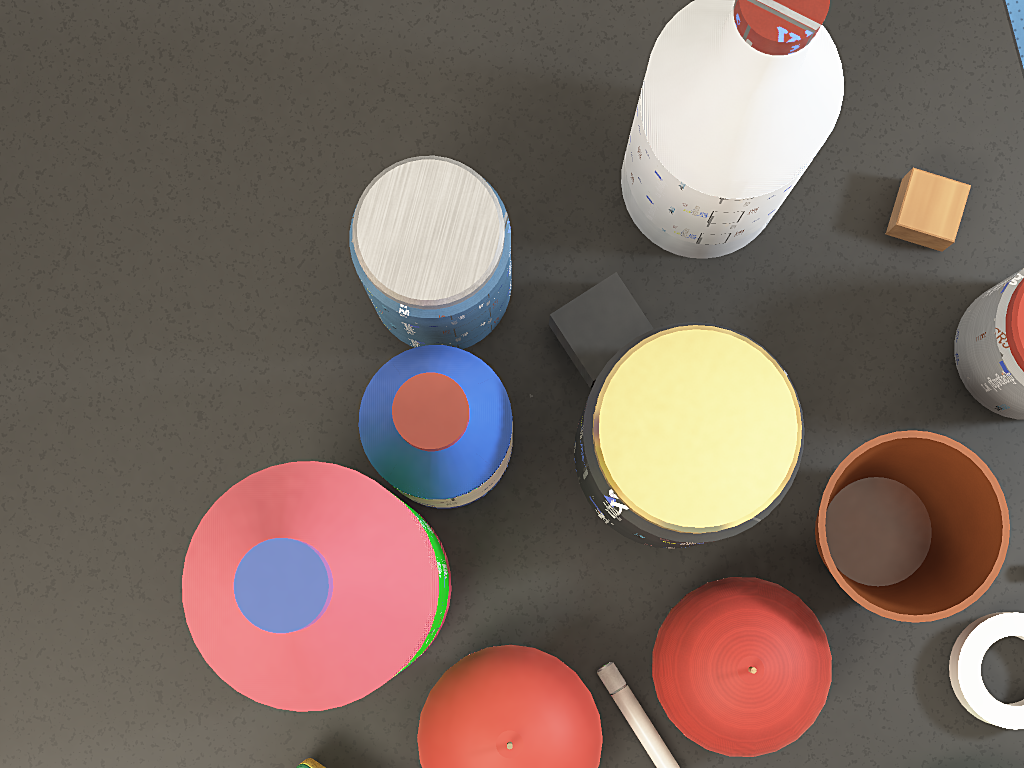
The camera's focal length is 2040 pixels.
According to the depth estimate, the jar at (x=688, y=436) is 81 cm from the camera.
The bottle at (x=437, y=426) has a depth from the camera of 79 cm.
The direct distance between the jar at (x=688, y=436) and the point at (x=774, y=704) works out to 14 cm.
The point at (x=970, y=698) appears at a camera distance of 93 cm.
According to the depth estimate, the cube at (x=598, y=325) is 93 cm from the camera.
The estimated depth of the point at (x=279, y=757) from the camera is 94 cm.
